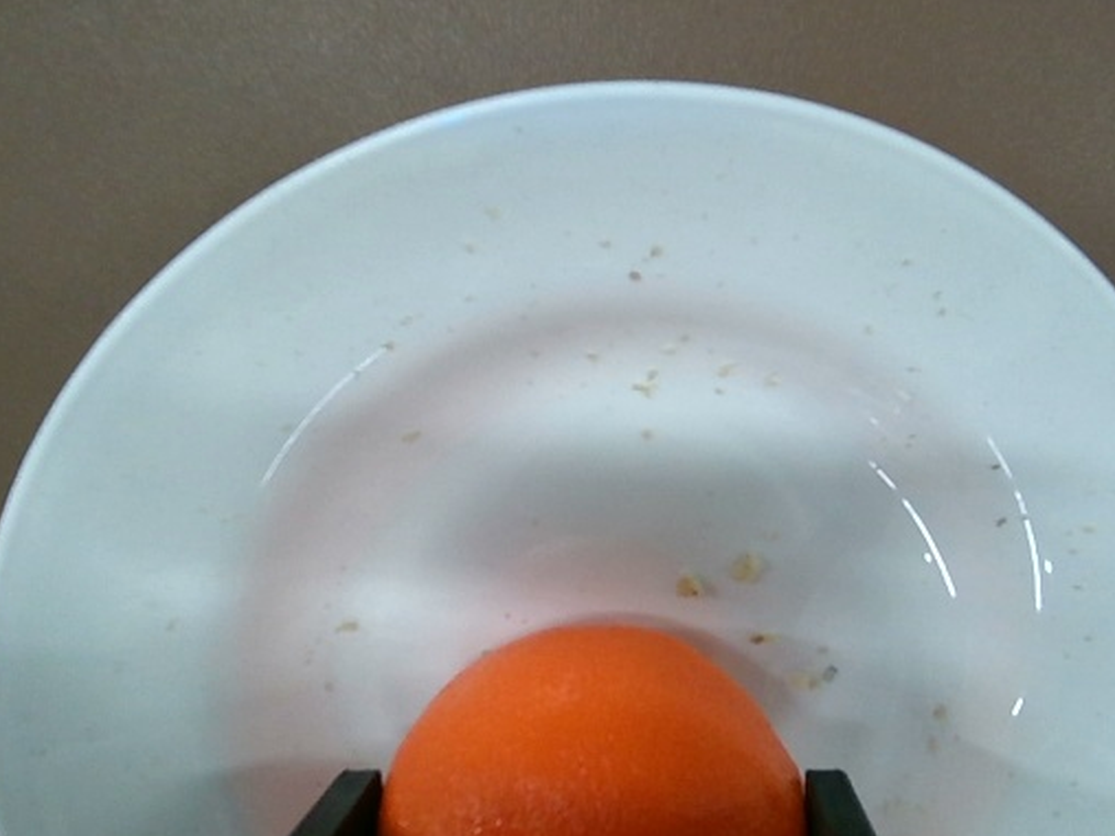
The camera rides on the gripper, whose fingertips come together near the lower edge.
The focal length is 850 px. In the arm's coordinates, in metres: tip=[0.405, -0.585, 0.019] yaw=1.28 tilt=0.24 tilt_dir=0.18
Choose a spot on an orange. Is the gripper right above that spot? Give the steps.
Orange: at (587, 788)
Where the gripper would land: (594, 800)
Offset right in the image ≈ -0.002 m
Offset up in the image ≈ 0.024 m
Image right, in the arm's axes = (cos(yaw), sin(yaw)) = (cos(1.28), sin(1.28)) = (0.287, 0.958)
Image up, in the arm's axes = (-sin(yaw), cos(yaw)) = (-0.958, 0.287)
Move = offset right × image right + offset up × image up = -0.002 × (0.287, 0.958) + 0.024 × (-0.958, 0.287) = (-0.024, 0.005) m
New position = tip + move = (0.405, -0.585) + (-0.024, 0.005) = (0.381, -0.580) m
Distance to move = √((-0.024)² + 0.005²) = 0.025 m
Lined up (within 0.02 m)? 0.025 ≥ 0.02, so no
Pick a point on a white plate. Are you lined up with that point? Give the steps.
White plate: at (600, 319)
Where the gripper would land: (594, 800)
Offset right in the image ≈ 0.004 m
Offset up in the image ≈ 0.090 m
Image right, in the arm's axes = (cos(yaw), sin(yaw)) = (cos(1.28), sin(1.28)) = (0.287, 0.958)
Image up, in the arm's axes = (-sin(yaw), cos(yaw)) = (-0.958, 0.287)
Move = offset right × image right + offset up × image up = 0.004 × (0.287, 0.958) + 0.090 × (-0.958, 0.287) = (-0.085, 0.030) m
New position = tip + move = (0.405, -0.585) + (-0.085, 0.030) = (0.320, -0.555) m
Distance to move = √((-0.085)² + 0.030²) = 0.090 m
Lined up (within 0.02 m)? 0.090 ≥ 0.02, so no
